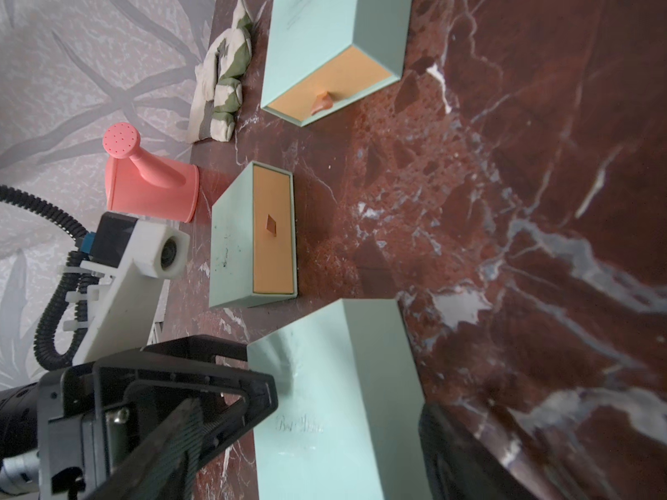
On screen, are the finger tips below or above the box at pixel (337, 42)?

Below.

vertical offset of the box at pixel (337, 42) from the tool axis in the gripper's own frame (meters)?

Up by 0.111 meters.

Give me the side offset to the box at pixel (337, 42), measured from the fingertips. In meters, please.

Right by 0.013 meters.

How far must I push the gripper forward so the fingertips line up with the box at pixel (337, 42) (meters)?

0.097 meters.

